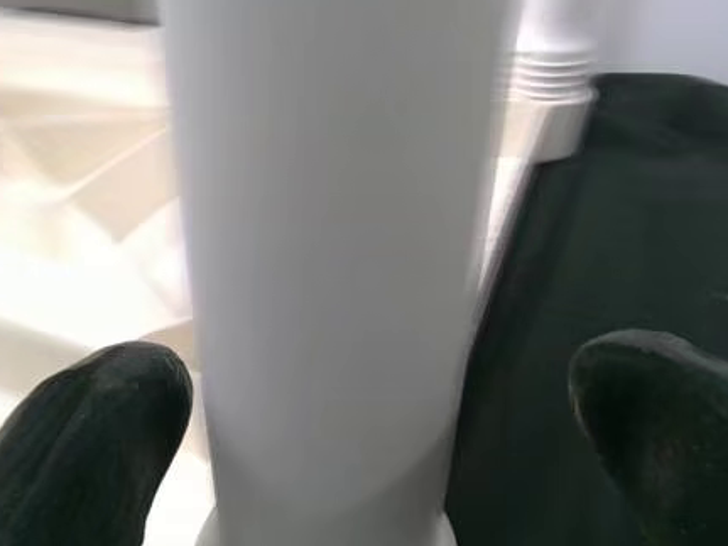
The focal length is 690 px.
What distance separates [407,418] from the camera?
88 mm

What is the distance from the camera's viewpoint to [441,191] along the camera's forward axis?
75mm

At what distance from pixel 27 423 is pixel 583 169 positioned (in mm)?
342

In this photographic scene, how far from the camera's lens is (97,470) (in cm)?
6.7

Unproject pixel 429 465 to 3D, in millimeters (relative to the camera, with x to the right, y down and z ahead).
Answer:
(9, 27, 94)

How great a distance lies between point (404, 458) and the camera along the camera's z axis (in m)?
0.09

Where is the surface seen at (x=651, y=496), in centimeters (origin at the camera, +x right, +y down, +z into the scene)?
(3.5, 2.7, 8.4)

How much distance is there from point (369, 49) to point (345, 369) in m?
0.04

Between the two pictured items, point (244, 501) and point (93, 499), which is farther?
point (244, 501)

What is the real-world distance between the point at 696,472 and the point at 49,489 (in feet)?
0.21

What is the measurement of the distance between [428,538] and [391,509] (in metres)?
0.01

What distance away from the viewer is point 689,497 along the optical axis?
74 mm

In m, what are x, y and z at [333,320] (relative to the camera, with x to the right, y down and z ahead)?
(-0.004, 0.005, 0.077)

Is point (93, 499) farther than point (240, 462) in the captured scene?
No

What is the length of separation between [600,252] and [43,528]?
28.6cm

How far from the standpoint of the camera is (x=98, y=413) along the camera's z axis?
0.07m

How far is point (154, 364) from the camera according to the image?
0.08m

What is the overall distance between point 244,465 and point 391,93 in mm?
53

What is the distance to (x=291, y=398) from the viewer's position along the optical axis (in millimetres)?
82

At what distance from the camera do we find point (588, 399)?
96 millimetres
